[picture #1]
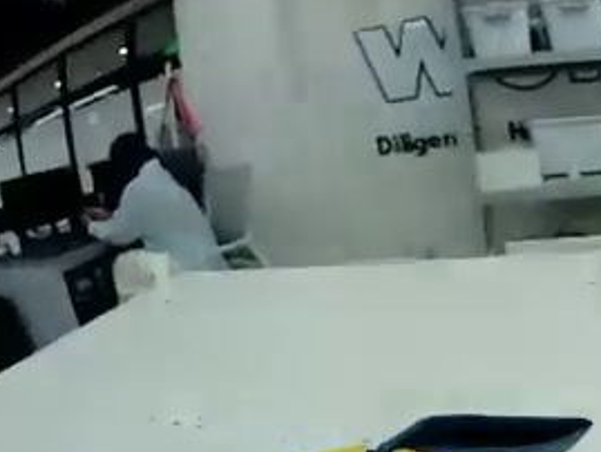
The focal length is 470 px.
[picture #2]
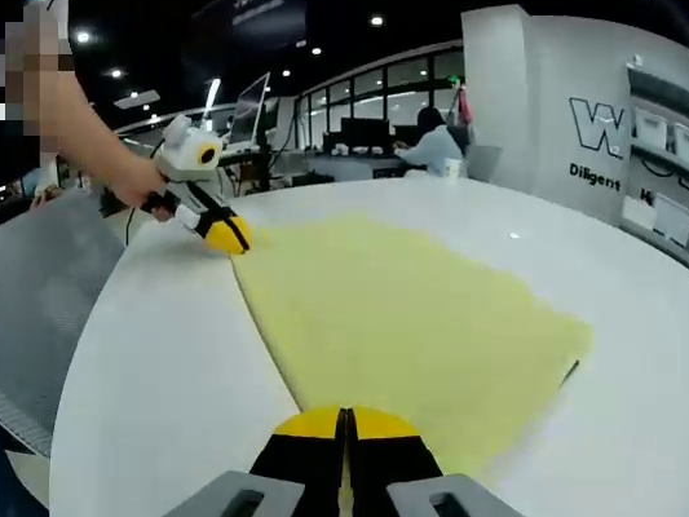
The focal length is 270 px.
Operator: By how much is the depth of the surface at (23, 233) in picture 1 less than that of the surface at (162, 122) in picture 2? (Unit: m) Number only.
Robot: 2.30
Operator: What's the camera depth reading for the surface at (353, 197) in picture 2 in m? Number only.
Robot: 0.61
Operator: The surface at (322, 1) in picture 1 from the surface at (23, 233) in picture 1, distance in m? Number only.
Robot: 2.27
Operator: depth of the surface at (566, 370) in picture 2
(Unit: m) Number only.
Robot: 0.13
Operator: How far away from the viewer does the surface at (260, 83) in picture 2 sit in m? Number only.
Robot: 0.71
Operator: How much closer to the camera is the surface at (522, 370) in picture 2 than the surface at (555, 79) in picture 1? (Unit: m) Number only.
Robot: 1.99
